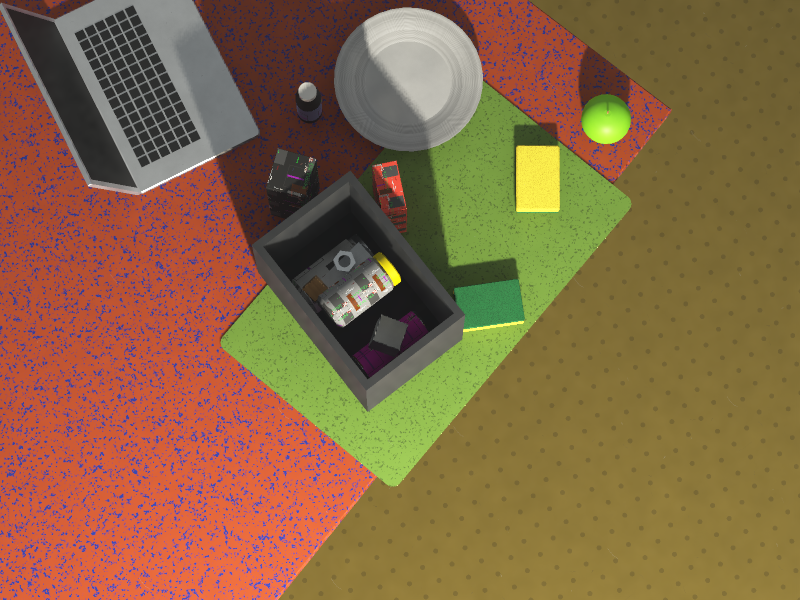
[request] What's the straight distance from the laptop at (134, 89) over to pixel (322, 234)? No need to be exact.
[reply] 0.4 m
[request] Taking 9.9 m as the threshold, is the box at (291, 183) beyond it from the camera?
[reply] nope
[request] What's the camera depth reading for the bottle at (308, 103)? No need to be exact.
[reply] 4.7 m
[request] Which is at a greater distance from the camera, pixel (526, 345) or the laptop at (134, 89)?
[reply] pixel (526, 345)
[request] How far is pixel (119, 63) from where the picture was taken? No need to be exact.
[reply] 4.9 m
